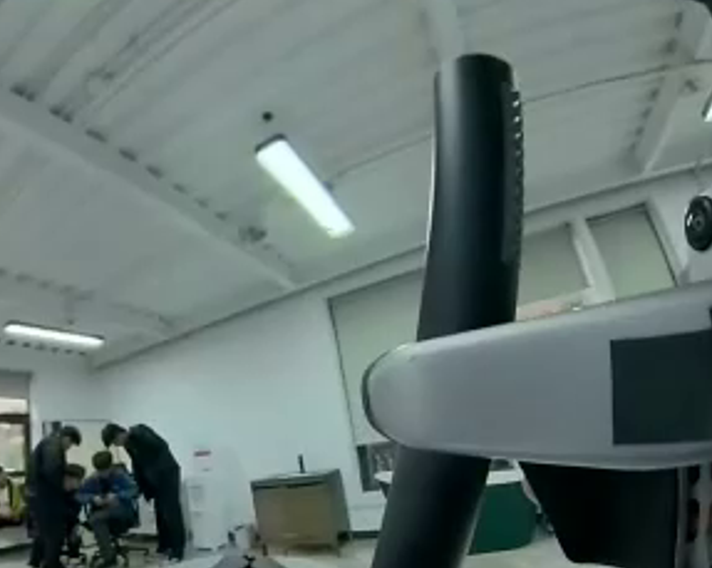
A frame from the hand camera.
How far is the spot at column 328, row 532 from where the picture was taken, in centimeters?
276.4 centimeters
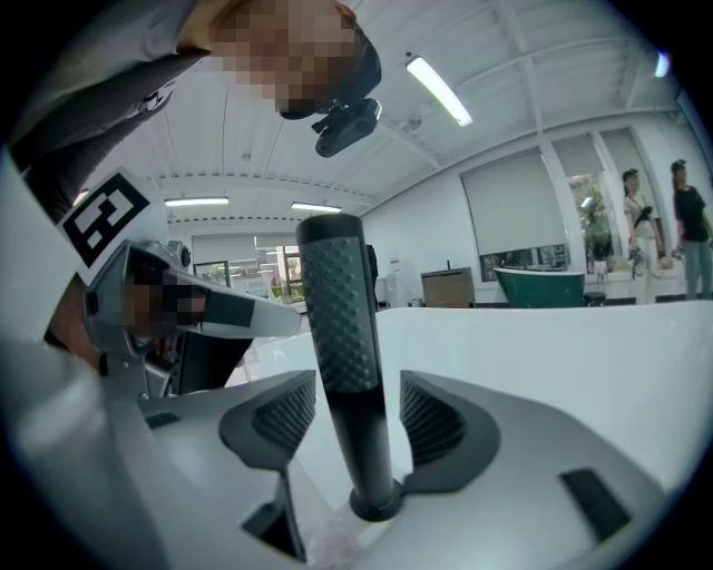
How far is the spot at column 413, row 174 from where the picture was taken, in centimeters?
302.0 centimeters
